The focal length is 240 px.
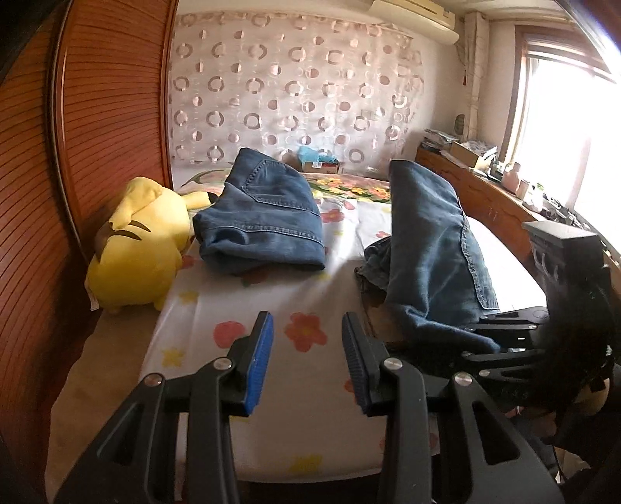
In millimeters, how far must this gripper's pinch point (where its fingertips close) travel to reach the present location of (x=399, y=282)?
87

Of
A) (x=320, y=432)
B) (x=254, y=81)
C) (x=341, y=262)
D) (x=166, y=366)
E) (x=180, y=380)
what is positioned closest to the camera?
(x=180, y=380)

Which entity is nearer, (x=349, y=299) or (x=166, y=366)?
(x=166, y=366)

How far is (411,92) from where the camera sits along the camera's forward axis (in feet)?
5.503

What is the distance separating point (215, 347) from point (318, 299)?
0.417 ft

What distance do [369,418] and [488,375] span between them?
107 millimetres

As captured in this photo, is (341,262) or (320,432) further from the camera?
(341,262)

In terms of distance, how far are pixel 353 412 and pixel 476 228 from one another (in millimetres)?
571

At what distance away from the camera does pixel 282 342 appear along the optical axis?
221mm

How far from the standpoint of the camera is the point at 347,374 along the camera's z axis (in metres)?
0.200

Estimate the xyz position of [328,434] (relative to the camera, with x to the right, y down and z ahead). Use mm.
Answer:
(16, 141, 151)

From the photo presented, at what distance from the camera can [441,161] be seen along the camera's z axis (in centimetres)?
177.0

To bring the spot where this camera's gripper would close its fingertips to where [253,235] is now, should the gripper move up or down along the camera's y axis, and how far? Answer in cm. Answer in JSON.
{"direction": "up", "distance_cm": 6.1}

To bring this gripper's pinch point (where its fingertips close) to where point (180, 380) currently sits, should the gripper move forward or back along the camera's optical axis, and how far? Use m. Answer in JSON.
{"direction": "back", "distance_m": 0.063}

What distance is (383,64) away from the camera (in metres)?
1.497

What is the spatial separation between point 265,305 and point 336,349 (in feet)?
0.297

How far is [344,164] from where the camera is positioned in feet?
6.816

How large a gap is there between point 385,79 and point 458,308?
2207mm

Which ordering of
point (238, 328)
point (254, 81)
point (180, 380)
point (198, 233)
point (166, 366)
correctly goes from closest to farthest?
1. point (180, 380)
2. point (166, 366)
3. point (238, 328)
4. point (198, 233)
5. point (254, 81)

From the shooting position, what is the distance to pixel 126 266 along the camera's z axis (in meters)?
0.380

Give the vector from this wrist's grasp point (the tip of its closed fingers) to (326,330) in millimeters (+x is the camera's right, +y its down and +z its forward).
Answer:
(19, 40, 109)

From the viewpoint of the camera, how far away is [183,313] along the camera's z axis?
0.229m

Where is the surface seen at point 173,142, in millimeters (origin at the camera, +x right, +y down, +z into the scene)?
(-1189, -1017, 1686)

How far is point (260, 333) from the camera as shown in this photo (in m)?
0.095

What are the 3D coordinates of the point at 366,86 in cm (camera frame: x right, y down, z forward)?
(50.3, -148.4, 163.4)

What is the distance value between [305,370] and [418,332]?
4.13 inches
